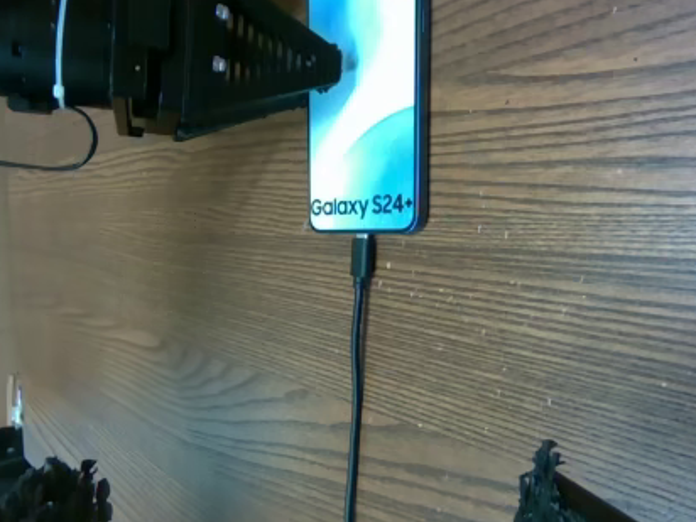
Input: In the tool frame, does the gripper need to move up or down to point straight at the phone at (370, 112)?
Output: up
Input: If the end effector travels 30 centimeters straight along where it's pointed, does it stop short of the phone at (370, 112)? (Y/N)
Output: N
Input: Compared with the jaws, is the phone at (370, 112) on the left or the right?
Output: right
